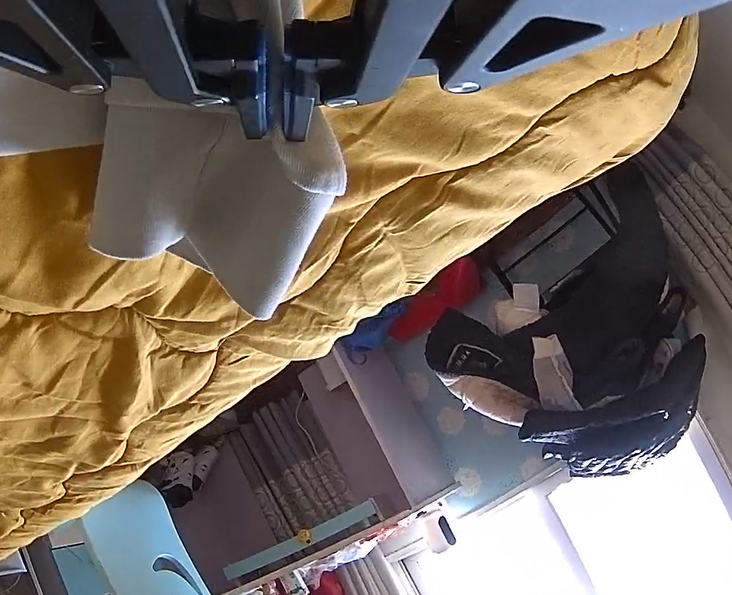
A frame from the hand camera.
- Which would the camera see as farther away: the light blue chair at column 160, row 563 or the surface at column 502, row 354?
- the surface at column 502, row 354
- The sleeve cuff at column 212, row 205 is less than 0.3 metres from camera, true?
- yes
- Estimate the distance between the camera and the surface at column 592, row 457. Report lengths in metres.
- 1.6 metres
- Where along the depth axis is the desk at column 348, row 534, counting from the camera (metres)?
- 1.7 metres
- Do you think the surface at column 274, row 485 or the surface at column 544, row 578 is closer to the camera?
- the surface at column 544, row 578
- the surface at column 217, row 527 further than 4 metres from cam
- no
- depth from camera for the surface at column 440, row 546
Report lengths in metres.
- 1.9 metres
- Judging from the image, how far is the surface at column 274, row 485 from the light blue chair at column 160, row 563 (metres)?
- 1.4 metres
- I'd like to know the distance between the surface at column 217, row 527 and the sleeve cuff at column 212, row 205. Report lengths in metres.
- 2.4 metres
